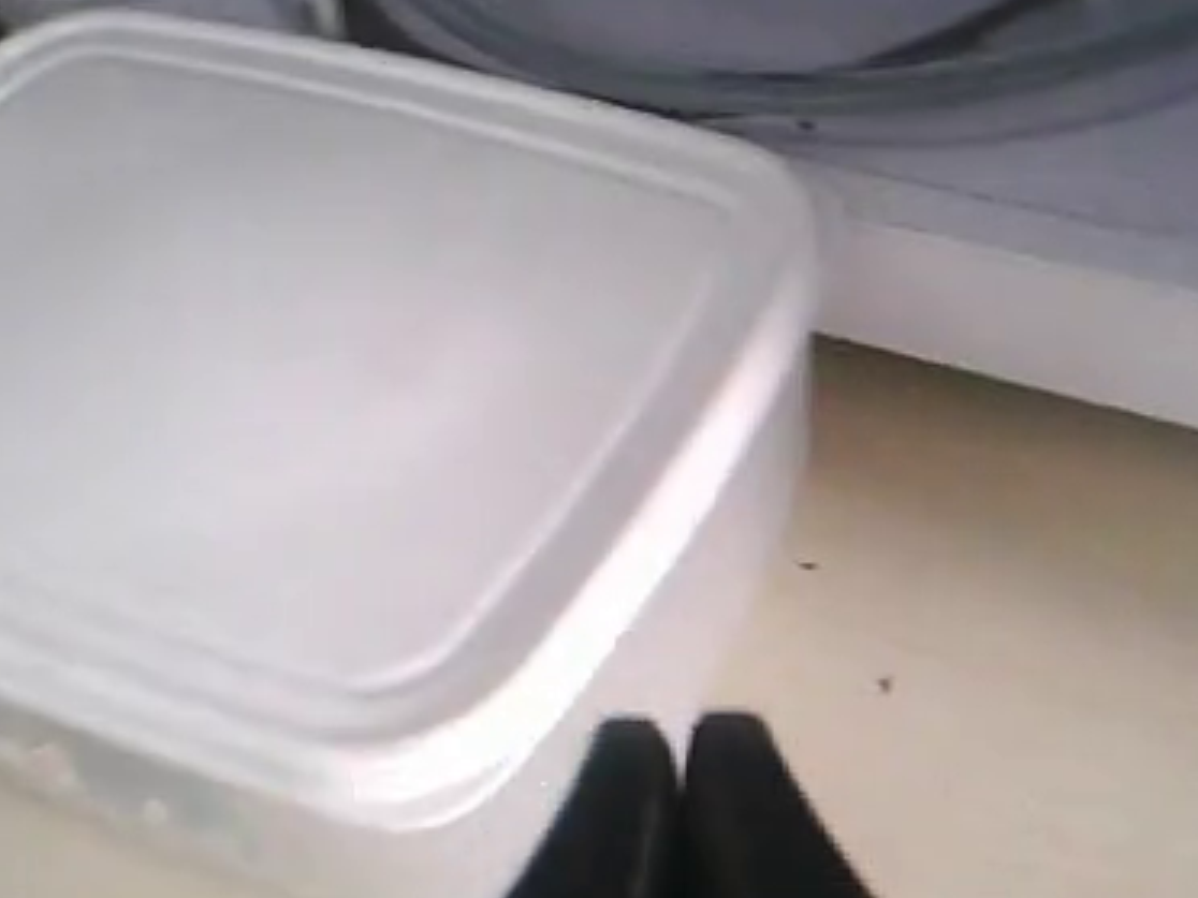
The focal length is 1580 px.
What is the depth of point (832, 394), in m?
0.313
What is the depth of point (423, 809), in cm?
19.3
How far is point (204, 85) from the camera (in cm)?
29.5
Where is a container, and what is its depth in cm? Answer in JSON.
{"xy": [256, 426], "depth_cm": 23.5}
